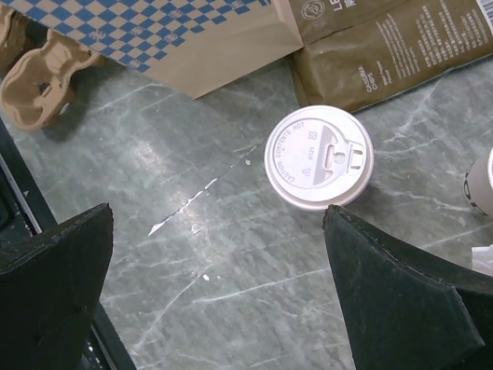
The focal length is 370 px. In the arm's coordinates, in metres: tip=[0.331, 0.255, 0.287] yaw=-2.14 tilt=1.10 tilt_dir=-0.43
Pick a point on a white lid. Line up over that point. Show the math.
White lid: at (319, 155)
Going straight down, the gripper lands at: (296, 233)
Error right in the image ≈ 0.033 m
Error up in the image ≈ 0.059 m
Image right, in the arm's axes = (cos(yaw), sin(yaw)) = (cos(-2.14), sin(-2.14)) = (-0.539, -0.842)
Image up, in the arm's axes = (-sin(yaw), cos(yaw)) = (0.842, -0.539)
Move = error right × image right + error up × image up = 0.033 × (-0.539, -0.842) + 0.059 × (0.842, -0.539) = (0.032, -0.060) m
New position = tip + move = (0.331, 0.255) + (0.032, -0.060) = (0.363, 0.195) m
Length of the move = √(0.032² + (-0.060)²) = 0.068 m
Lined up to begin with (within 0.02 m)? 0.068 ≥ 0.02, so no
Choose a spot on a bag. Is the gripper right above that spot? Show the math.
Bag: at (465, 20)
Going straight down, the gripper lands at: (296, 233)
Error right in the image ≈ 0.181 m
Error up in the image ≈ 0.209 m
Image right, in the arm's axes = (cos(yaw), sin(yaw)) = (cos(-2.14), sin(-2.14)) = (-0.539, -0.842)
Image up, in the arm's axes = (-sin(yaw), cos(yaw)) = (0.842, -0.539)
Move = error right × image right + error up × image up = 0.181 × (-0.539, -0.842) + 0.209 × (0.842, -0.539) = (0.078, -0.265) m
New position = tip + move = (0.331, 0.255) + (0.078, -0.265) = (0.409, -0.010) m
Length of the move = √(0.078² + (-0.265)²) = 0.276 m
Lined up (within 0.02 m)? 0.276 ≥ 0.02, so no
